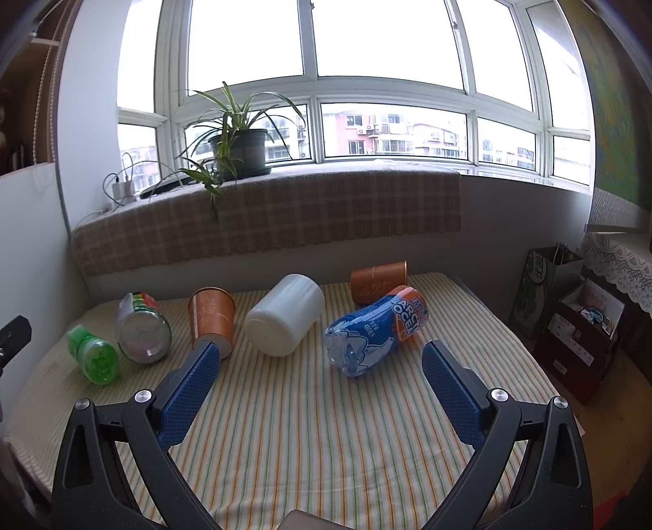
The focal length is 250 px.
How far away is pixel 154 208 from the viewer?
0.406 metres

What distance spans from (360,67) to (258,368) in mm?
1313

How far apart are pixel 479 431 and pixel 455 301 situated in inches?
13.94

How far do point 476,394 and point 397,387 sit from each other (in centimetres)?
19.5

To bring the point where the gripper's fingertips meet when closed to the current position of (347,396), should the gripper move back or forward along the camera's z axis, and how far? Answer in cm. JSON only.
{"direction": "forward", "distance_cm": 10.9}

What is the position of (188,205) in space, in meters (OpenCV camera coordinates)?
(-0.249, -0.123, 0.412)

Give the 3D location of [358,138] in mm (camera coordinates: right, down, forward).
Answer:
(182, -645, 1096)

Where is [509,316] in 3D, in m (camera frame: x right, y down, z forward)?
(0.602, 0.146, 0.627)

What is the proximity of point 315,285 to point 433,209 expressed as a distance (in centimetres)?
29.7

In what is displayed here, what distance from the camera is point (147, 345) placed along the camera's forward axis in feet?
0.866

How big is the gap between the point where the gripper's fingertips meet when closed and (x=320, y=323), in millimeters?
229

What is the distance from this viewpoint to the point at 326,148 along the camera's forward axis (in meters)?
1.104

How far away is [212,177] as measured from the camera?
37.1 cm

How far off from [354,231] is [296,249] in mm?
113

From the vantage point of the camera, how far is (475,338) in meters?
0.284

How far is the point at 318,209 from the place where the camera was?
1.446ft

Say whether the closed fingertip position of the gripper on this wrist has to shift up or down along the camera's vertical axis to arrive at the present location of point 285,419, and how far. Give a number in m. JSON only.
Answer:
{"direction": "down", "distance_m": 0.109}

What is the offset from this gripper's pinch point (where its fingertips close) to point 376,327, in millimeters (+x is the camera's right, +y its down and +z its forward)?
(55, 21, 119)

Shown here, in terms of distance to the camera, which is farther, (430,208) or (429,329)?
(430,208)

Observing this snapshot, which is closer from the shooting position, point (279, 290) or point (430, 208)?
point (279, 290)

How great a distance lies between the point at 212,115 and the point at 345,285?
105.2cm

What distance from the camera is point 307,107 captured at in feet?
3.240

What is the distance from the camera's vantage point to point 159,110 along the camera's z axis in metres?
0.833

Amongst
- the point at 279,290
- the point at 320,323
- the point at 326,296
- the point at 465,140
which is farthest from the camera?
the point at 465,140

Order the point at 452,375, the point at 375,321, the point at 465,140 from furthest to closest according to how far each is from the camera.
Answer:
1. the point at 465,140
2. the point at 375,321
3. the point at 452,375

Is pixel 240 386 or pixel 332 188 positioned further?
pixel 332 188

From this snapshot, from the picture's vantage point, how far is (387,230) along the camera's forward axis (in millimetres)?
469
